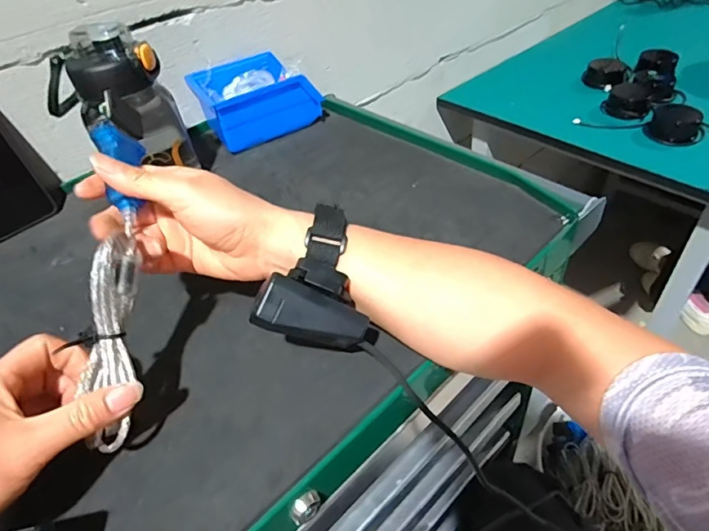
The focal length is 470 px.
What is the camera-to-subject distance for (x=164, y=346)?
0.377 metres

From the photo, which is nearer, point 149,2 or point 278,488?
point 278,488

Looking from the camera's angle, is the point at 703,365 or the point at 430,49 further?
the point at 430,49

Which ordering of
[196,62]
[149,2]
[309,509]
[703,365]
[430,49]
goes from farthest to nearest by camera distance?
[430,49] > [196,62] > [149,2] > [309,509] > [703,365]

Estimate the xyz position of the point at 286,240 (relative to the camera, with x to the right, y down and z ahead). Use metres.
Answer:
(-0.045, -0.017, 0.318)

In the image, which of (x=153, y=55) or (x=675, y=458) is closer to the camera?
(x=675, y=458)

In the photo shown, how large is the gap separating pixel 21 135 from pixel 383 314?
17.83 inches

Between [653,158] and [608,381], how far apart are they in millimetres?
594

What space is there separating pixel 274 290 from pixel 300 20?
52.5 centimetres

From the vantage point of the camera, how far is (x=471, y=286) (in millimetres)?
306

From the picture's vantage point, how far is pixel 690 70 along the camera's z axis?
0.957 m

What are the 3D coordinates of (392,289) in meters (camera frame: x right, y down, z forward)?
(0.027, 0.016, 0.313)

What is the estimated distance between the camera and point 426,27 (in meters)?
0.830

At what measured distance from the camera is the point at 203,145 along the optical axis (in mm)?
621

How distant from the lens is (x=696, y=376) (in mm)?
243

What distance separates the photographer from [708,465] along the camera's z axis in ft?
0.692

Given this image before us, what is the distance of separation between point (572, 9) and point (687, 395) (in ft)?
3.861

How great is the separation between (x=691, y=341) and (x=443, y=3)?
121.2 cm

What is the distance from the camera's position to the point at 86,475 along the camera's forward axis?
0.301 meters

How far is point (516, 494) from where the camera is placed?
2.018 feet

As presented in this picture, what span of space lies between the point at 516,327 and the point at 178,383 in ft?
0.800

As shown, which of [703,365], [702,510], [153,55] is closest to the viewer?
[702,510]

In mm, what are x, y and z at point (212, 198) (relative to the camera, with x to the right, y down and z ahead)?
(-90, -43, 306)
